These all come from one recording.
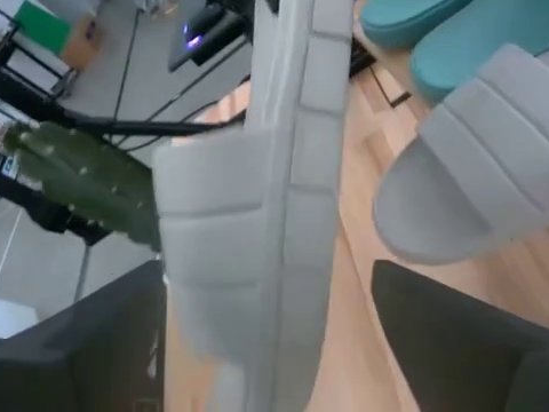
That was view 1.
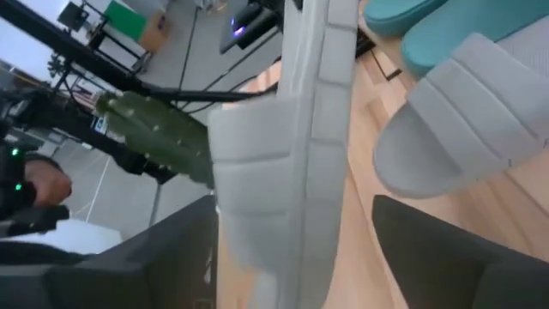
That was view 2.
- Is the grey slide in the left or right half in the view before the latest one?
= right
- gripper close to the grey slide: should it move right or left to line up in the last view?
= right
